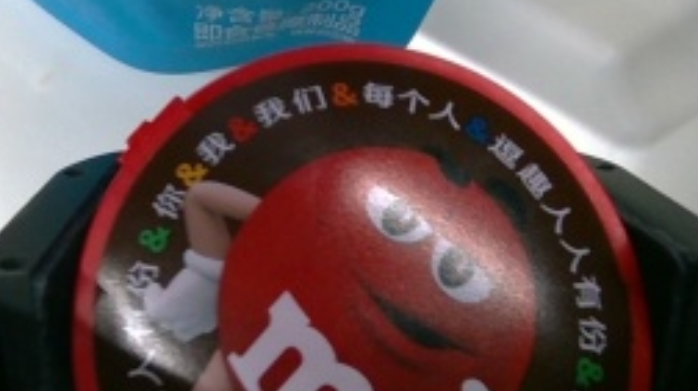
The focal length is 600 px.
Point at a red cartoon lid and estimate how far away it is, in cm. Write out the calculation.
Pixel: (361, 306)
Endpoints: (84, 262), (632, 262)
Size in the image = 632 − 84 = 548 px
Actual size ≈ 6.3 cm
Depth = focal length × actual size ÷ size in the image = 600 × 6.3 ÷ 548 = 6.9 cm
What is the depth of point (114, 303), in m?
0.067
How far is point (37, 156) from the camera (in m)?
0.145
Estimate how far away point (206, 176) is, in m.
0.070
